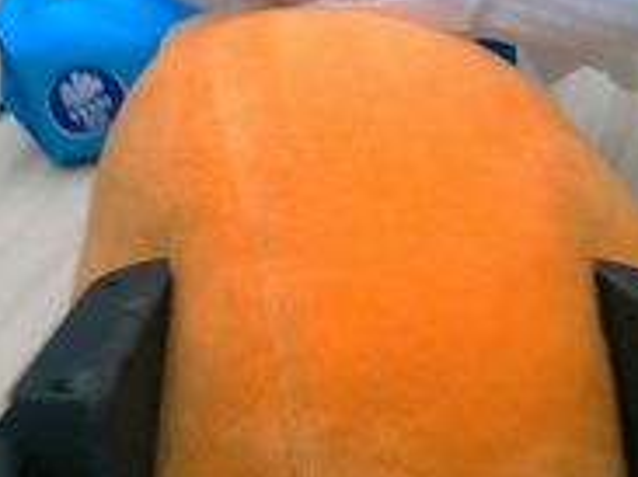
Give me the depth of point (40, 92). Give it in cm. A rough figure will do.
It's 30 cm away.

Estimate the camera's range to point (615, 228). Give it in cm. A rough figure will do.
About 10 cm.

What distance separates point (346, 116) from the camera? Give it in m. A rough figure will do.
0.09 m from the camera.

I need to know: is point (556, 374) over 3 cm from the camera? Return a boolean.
True

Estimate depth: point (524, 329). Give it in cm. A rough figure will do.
Somewhere near 8 cm.

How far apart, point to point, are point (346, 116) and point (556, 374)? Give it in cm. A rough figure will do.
Around 4 cm, point to point.

